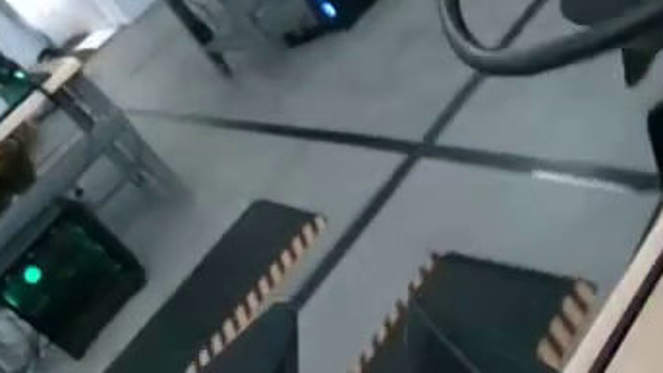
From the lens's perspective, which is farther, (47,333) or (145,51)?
(145,51)

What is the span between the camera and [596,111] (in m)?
2.014

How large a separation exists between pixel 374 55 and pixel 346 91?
0.269 m

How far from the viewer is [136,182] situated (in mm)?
3402

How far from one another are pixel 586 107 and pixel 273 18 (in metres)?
2.223

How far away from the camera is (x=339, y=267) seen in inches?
82.17

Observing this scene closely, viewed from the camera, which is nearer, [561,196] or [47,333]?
[561,196]

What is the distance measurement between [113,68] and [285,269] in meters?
3.855

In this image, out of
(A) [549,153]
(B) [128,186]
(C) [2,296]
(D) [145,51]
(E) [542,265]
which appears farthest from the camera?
(D) [145,51]

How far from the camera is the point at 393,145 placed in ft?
8.067

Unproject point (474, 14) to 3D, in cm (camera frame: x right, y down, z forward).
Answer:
(63.3, -76.6, 288.5)

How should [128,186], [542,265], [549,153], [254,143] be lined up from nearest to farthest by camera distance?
1. [542,265]
2. [549,153]
3. [254,143]
4. [128,186]

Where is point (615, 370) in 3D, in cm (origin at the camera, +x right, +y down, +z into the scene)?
(19.0, 12.4, 42.6)

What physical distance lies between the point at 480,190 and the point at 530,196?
0.178 metres

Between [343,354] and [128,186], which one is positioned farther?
[128,186]

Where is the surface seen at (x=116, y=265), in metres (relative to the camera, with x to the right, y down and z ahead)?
(-0.923, 0.340, 2.616)

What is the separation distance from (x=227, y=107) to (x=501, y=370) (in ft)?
11.901

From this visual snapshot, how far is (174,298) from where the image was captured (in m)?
2.462

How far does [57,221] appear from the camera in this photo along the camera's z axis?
2.472m

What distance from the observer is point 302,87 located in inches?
128.74

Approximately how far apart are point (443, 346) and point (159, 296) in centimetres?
258.1

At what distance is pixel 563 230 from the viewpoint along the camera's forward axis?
1733 millimetres

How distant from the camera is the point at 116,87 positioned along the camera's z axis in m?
5.056
